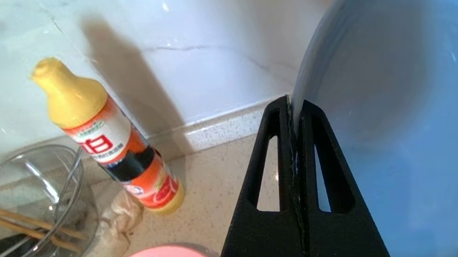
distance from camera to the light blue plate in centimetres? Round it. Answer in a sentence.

The z-distance from the camera to the light blue plate is 18 centimeters.

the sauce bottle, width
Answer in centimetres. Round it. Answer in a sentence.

The span of the sauce bottle from edge to edge is 5 centimeters.

